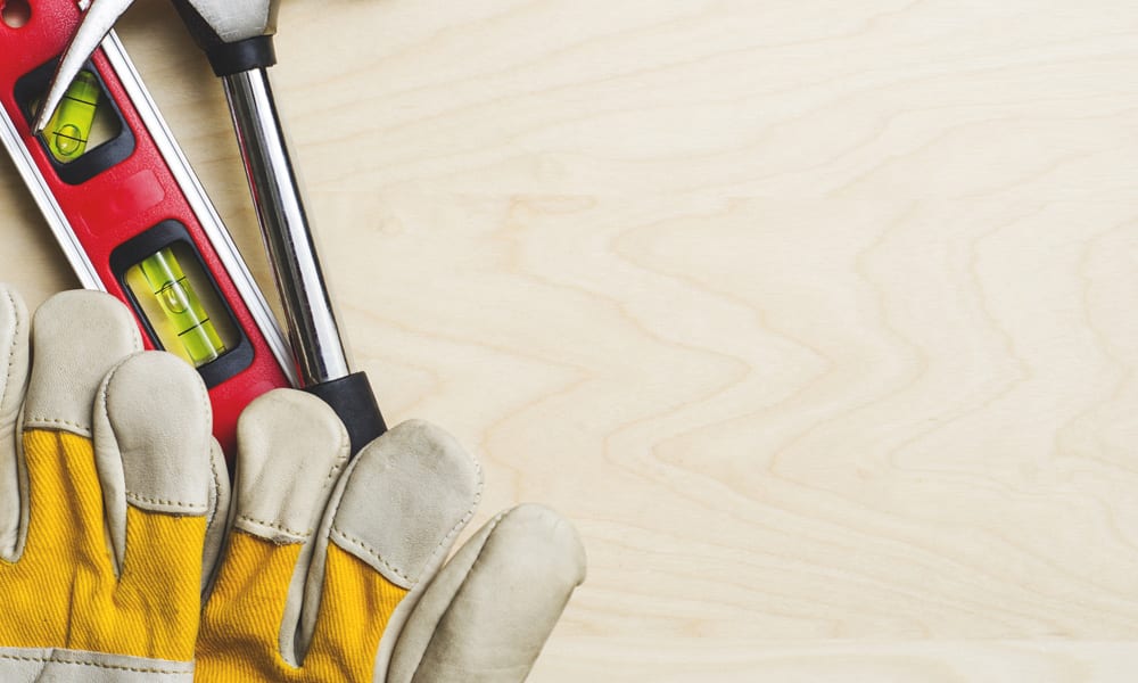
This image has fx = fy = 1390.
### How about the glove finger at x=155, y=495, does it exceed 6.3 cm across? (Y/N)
N

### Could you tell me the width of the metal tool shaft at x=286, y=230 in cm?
1.3 cm

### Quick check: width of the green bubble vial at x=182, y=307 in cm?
1.1 cm

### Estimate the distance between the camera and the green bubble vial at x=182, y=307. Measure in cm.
42.2 cm

